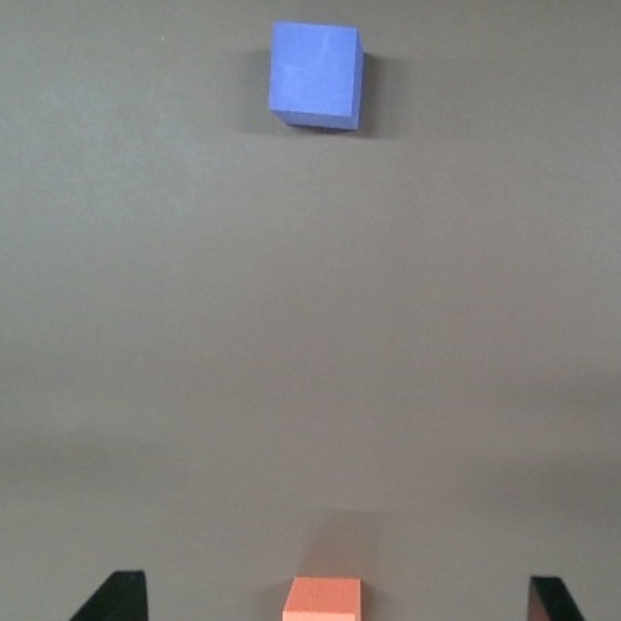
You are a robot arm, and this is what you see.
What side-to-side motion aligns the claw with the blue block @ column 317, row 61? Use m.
0.034 left

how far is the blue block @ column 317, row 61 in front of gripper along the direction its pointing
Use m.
0.318

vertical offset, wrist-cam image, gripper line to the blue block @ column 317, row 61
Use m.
0.227 up

